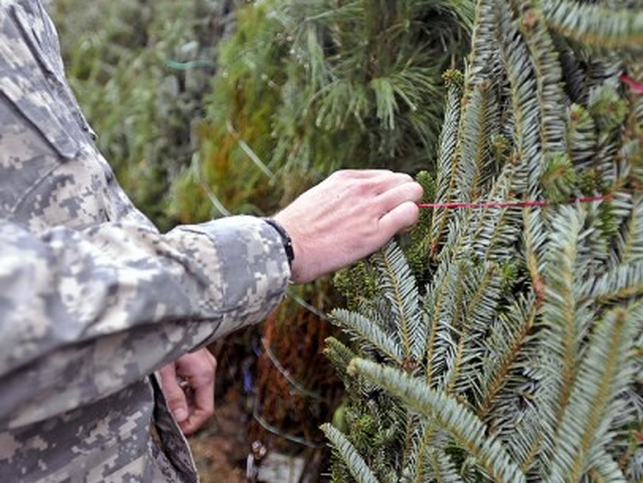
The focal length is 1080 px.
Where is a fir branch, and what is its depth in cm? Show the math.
Pixel: (564, 301)
Endpoints: (559, 423), (564, 208)
Size in pixels = sqrt((564 - 559)^2 + (423 - 208)^2) = 215 px
Physical size ≈ 17.6 cm
Depth = focal length * physical size / size in pixels = 1080 * 17.6 / 215 = 88.4 cm
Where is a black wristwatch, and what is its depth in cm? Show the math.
Pixel: (282, 238)
Endpoints: (270, 217), (292, 265)
Size in pixels = sqrt((292 - 270)^2 + (265 - 217)^2) = 53 px
Physical size ≈ 5.1 cm
Depth = focal length * physical size / size in pixels = 1080 * 5.1 / 53 = 103.9 cm
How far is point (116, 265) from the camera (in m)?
0.932
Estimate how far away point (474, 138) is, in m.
1.034
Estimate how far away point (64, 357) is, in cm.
90.4
